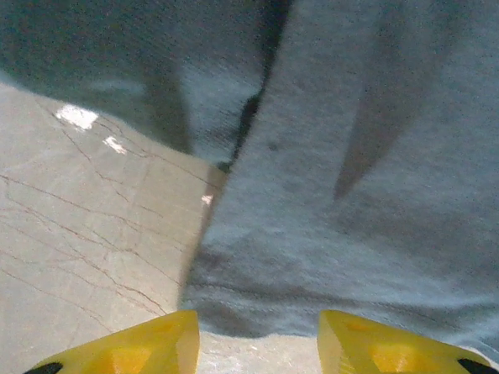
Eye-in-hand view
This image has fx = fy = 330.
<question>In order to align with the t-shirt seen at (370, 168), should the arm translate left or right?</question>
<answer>right</answer>
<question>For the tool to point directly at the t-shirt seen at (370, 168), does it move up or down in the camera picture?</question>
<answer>up</answer>
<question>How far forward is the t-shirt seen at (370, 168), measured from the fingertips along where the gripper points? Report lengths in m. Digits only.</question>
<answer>0.020</answer>
